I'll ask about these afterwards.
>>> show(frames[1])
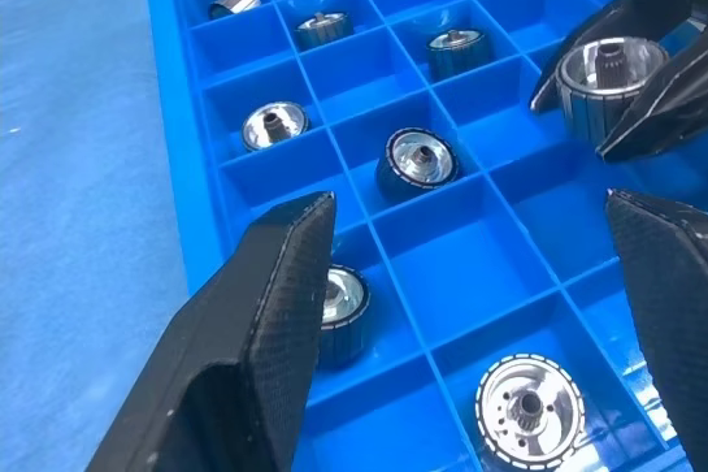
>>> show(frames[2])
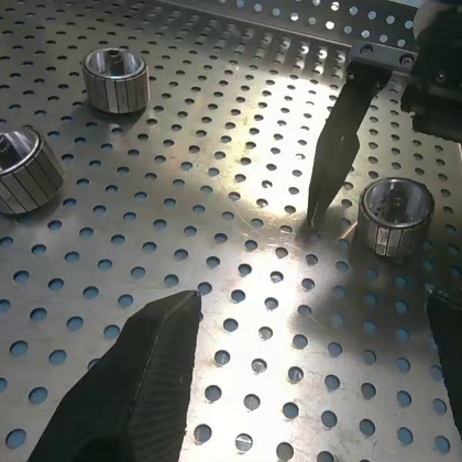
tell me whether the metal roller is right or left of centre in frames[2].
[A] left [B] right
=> A
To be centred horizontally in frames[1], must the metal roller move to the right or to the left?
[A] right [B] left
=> B
